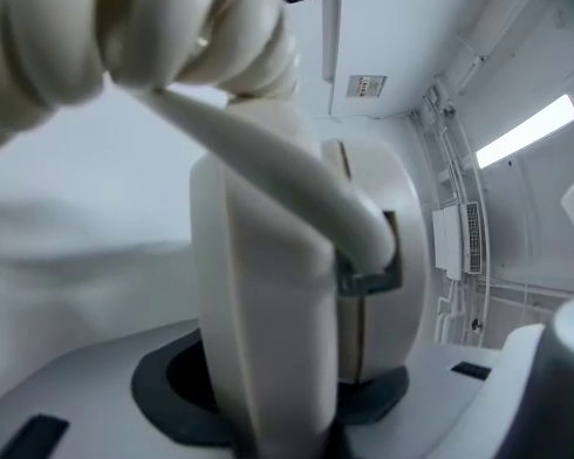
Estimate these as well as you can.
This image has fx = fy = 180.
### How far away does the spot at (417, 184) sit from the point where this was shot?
about 2.37 m

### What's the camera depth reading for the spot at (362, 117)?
about 2.53 m

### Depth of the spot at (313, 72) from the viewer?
about 1.76 m

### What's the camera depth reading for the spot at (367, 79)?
about 1.80 m

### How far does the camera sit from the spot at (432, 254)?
about 2.30 m

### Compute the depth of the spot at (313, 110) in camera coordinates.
about 2.44 m

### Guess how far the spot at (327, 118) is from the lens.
about 2.58 m

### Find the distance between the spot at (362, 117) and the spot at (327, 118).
about 0.58 m

